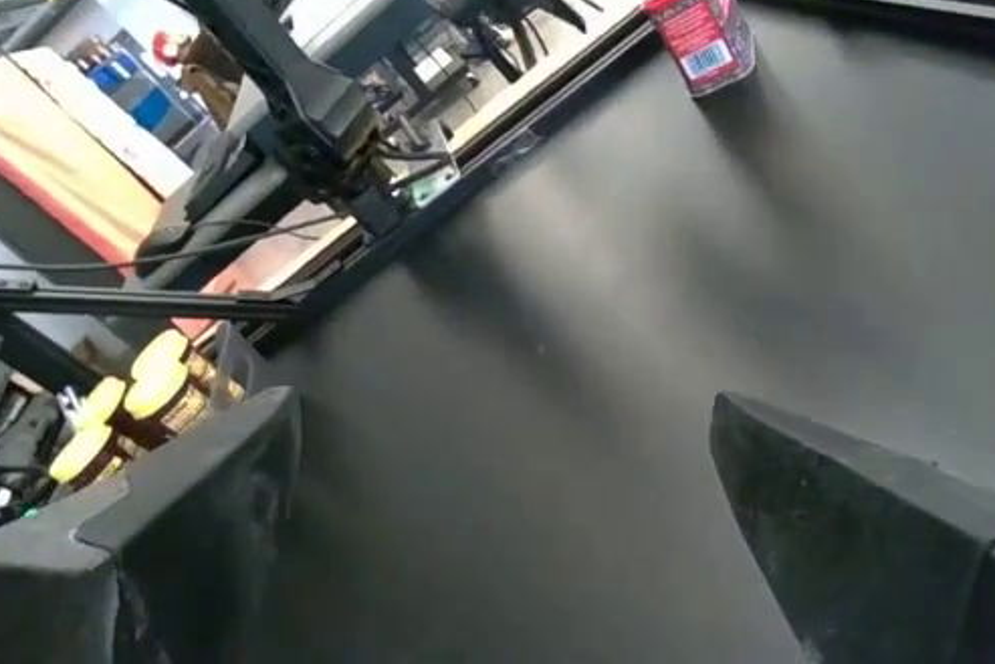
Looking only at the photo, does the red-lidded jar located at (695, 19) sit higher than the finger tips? yes
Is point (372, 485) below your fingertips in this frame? yes
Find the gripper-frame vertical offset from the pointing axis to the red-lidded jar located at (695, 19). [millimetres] up 81
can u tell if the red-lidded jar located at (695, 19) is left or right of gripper right
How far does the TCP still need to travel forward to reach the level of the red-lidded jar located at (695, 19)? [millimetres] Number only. 391
